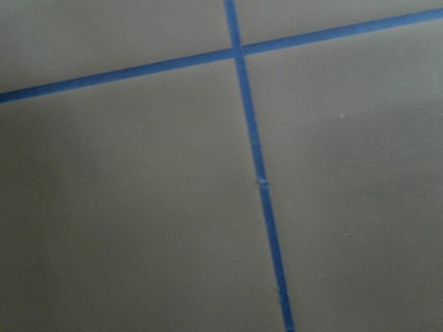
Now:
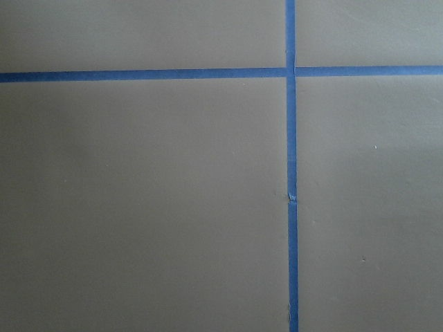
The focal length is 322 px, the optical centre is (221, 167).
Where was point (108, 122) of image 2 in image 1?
[62, 136]
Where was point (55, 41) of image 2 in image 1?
out of view
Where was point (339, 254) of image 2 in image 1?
[319, 230]
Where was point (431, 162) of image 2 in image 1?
[403, 121]
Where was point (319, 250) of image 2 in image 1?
[298, 230]
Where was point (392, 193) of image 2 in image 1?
[365, 160]
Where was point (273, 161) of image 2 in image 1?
[236, 148]
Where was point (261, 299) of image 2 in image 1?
[248, 287]
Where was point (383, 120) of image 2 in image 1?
[345, 85]
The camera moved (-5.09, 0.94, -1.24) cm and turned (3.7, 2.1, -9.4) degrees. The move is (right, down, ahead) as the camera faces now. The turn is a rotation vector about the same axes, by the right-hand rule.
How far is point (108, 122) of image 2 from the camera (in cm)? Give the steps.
Match in image 1: (62, 136)
Lens distortion: small
With the camera's turn undone = (62, 136) rotated by (-3.7, -2.1, 9.4) degrees = (54, 130)
Parallax in x = 54 - 108 = -54 px
Pixels from centre = 54 - 221 = -167 px
Depth = (focal length * move right - pixels from centre * move ahead) / parallax = (322 * (-5.09) - (-167) * (-1.24)) / (-54) = (-1638.98 - 207.08) / (-54) = -1846.06 / (-54) = 34.2 cm
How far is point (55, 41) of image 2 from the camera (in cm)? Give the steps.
Match in image 1: out of view, so can't triangulate
Estimated depth ~ 33.6 cm
